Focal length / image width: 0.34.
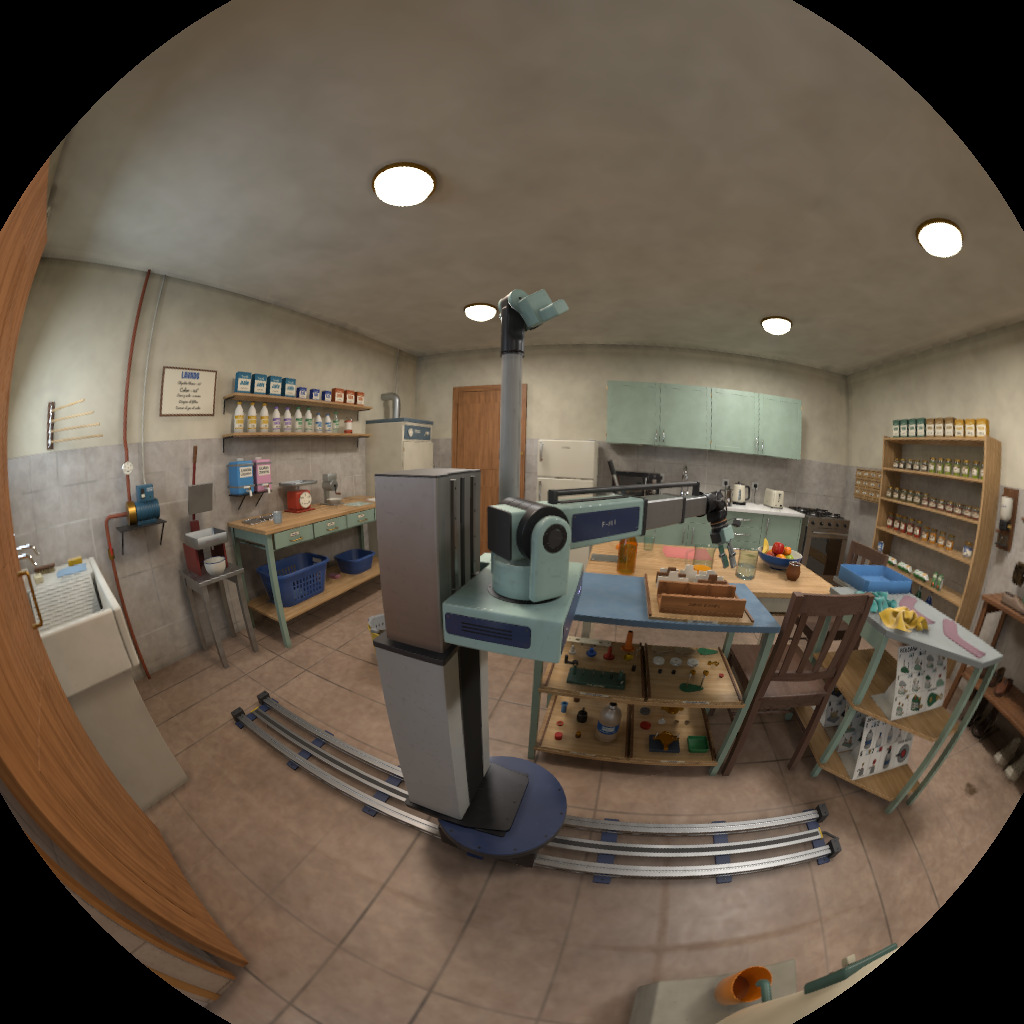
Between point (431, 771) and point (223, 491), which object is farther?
point (223, 491)

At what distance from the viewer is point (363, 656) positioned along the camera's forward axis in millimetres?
2067

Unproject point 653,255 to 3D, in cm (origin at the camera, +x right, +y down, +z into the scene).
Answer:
(85.9, -155.7, 161.8)

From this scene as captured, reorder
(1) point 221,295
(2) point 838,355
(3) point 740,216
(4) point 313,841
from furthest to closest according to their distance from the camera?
(2) point 838,355 > (1) point 221,295 > (3) point 740,216 > (4) point 313,841

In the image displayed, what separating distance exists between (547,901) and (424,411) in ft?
15.368

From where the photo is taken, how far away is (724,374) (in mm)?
3220

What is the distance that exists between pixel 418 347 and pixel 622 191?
10.671 feet

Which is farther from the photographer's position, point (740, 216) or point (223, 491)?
point (223, 491)

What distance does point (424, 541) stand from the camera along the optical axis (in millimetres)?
658

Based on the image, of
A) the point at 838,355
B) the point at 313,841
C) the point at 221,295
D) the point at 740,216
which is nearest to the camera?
the point at 313,841

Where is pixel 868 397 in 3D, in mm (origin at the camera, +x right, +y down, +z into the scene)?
(3956, -1271, 2307)

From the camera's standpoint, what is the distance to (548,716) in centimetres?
149.7

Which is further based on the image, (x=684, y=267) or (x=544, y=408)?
(x=544, y=408)

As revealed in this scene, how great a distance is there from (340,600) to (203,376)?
7.256 ft

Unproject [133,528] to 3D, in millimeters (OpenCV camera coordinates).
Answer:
(-2139, 93, 1153)

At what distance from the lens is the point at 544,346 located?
3.772m

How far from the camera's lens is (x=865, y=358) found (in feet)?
6.643

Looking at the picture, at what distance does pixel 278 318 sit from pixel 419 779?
3.194 metres

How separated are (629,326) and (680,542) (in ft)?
7.045

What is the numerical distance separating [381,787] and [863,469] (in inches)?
186.75

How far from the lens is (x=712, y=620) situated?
100.4 cm

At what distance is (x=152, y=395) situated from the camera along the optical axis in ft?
4.204

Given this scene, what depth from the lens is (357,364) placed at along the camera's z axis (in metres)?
3.211
